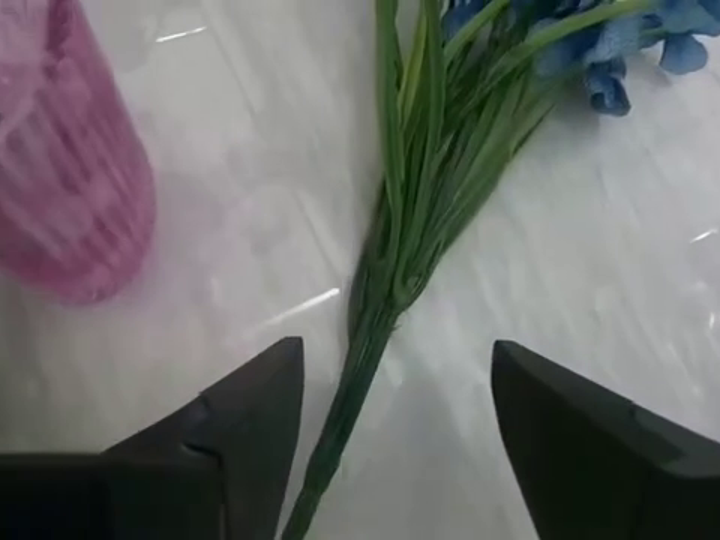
Query: How distant is the spot at pixel (431,186) from the spot at pixel (546,203)?
[A] 83 millimeters
[B] 245 millimeters
[C] 142 millimeters
[D] 48 millimeters
Result: D
Query: How distant is the spot at pixel (224,128) from the spot at pixel (701,401)?
[A] 353 millimeters
[B] 247 millimeters
[C] 173 millimeters
[D] 121 millimeters
Result: C
Query: How distant is the spot at pixel (585,69) from the spot at pixel (231,105)?
[A] 113 millimeters
[B] 188 millimeters
Result: A
Query: What's the distance to the spot at pixel (701,401) from the camera position?
[A] 363 millimeters
[B] 562 millimeters
[C] 234 millimeters
[D] 151 millimeters
Result: D
Query: In terms of depth, which comes first from the camera: the spot at pixel (68,24) or the spot at pixel (431,186)?
[A] the spot at pixel (431,186)
[B] the spot at pixel (68,24)
Result: B
